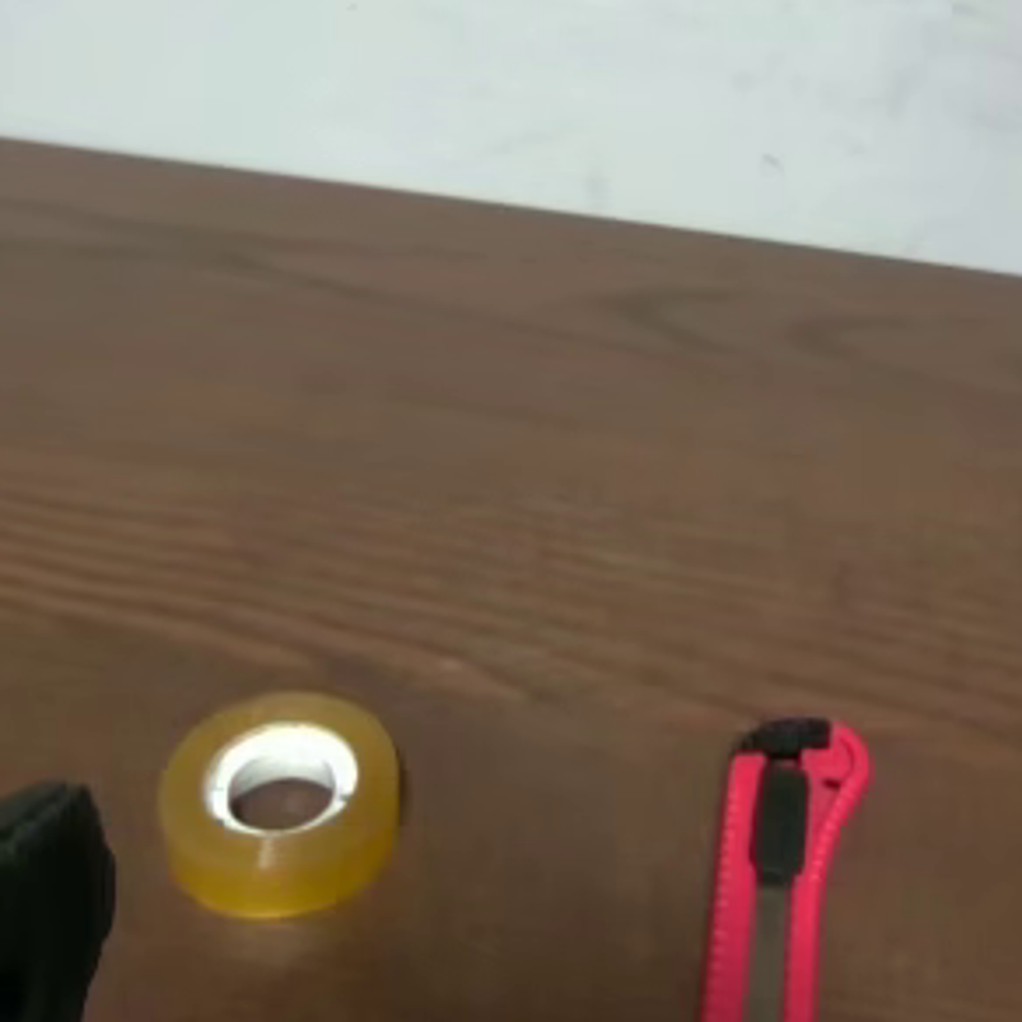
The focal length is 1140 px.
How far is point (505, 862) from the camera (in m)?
0.283
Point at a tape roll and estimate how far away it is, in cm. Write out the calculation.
Position in the image: (260, 873)
Edges: (159, 806), (397, 806)
Apparent span = 397 - 159 = 238 px
Physical span ~ 5.5 cm
Distance from the camera = focal length * physical span / apparent span = 1140 * 5.5 / 238 = 26.3 cm
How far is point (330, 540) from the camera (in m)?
0.378
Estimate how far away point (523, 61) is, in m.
0.572
